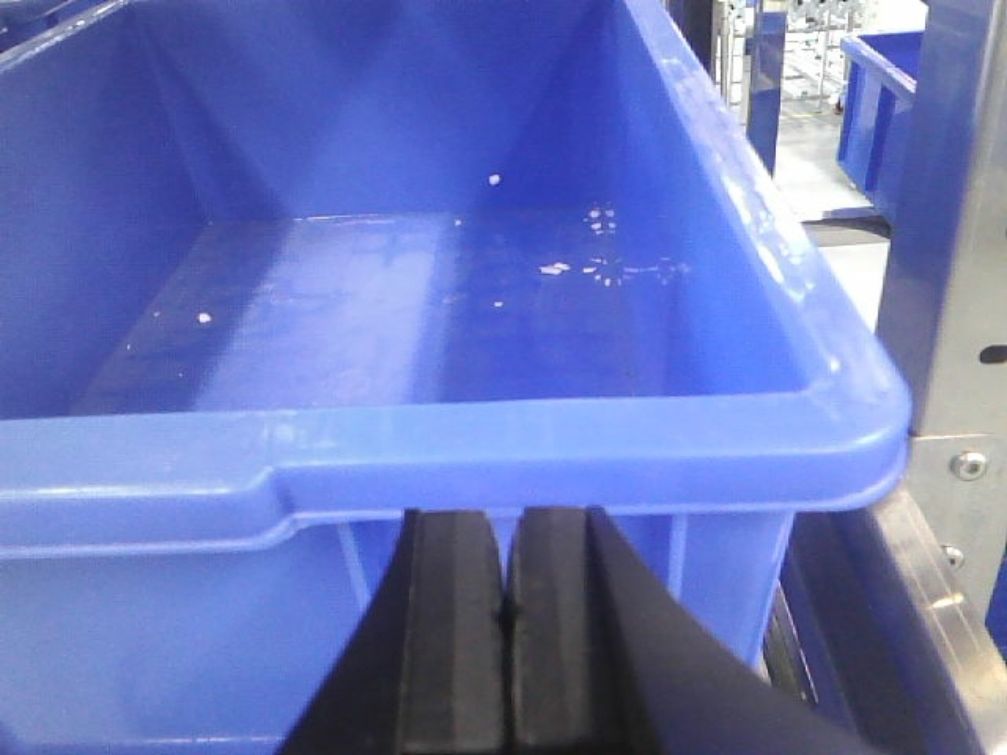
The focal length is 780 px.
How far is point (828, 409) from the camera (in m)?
0.143
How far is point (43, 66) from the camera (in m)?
0.423
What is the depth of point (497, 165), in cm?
57.6
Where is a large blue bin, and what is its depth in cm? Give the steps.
Position in the image: (883, 58)
Opposite edges: (876, 209), (882, 34)
Span in the image = √((882 - 876)² + (209 - 34)²) = 175 px
Actual span ≈ 20.8 cm
Distance from the camera = focal length · actual span / span in the image = 780 · 20.8 / 175 = 92.7 cm
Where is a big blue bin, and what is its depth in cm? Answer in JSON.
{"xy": [351, 260], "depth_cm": 54.4}
